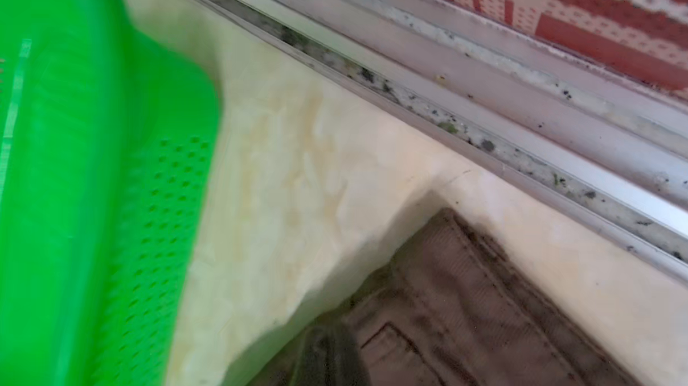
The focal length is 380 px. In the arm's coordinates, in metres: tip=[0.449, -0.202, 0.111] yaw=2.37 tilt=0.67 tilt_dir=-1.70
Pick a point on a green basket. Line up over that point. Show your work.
Green basket: at (13, 132)
Where the gripper would land: (405, 279)
Offset right in the picture ≈ -0.309 m
Offset up in the picture ≈ 0.069 m
Picture right, in the arm's axes = (cos(yaw), sin(yaw)) = (cos(2.37), sin(2.37)) = (-0.717, 0.697)
Picture up, in the arm's axes = (-sin(yaw), cos(yaw)) = (-0.697, -0.717)
Move = offset right × picture right + offset up × picture up = -0.309 × (-0.717, 0.697) + 0.069 × (-0.697, -0.717) = (0.173, -0.265) m
New position = tip + move = (0.449, -0.202) + (0.173, -0.265) = (0.622, -0.467) m
Distance to move = √(0.173² + (-0.265)²) = 0.316 m
Lined up before the move (within 0.02 m)? 0.316 ≥ 0.02, so no
